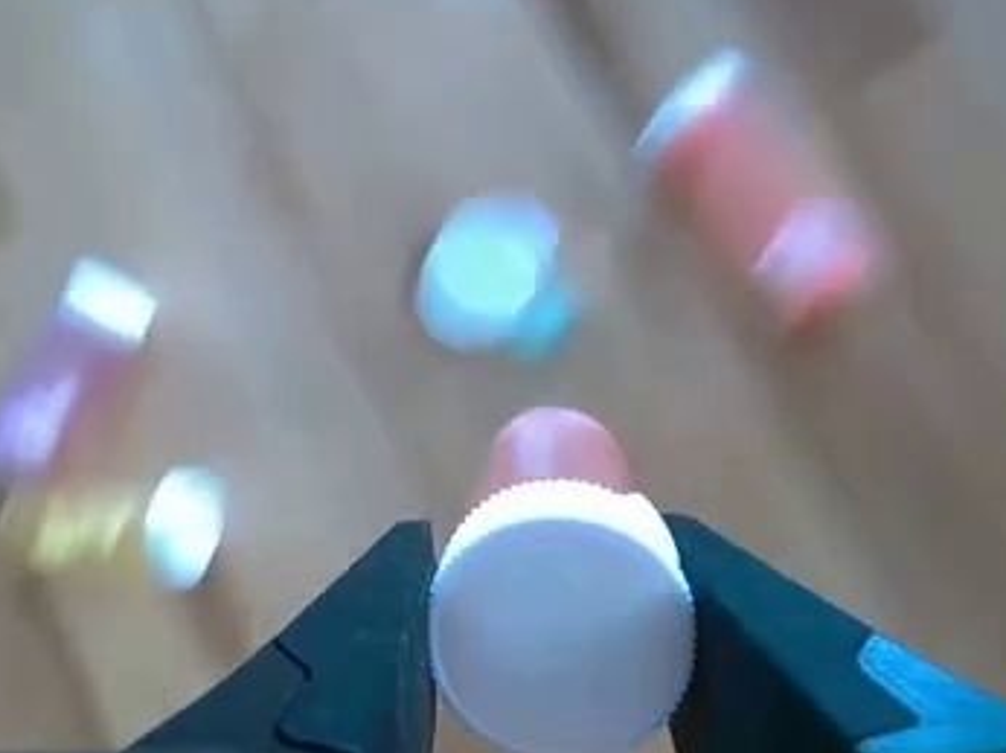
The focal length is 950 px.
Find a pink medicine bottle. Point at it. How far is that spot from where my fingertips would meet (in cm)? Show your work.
Where the fingertips would meet: at (553, 558), depth ≈ 10.9 cm
Pink medicine bottle: at (559, 611), depth ≈ 8.9 cm
Ahead = object depth - fingertip depth = 8.9 - 10.9 = -2.0 cm
Right of the fingertips ≈ -0.1 cm
Down from the fingertips ≈ 0.2 cm
Straight-line distance = √(ahead² + right² + down²) = √((-2.0)² + (-0.1)² + 0.2²) = 2.0 cm
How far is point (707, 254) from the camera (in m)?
0.256
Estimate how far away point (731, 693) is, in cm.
7.8
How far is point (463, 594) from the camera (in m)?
0.090
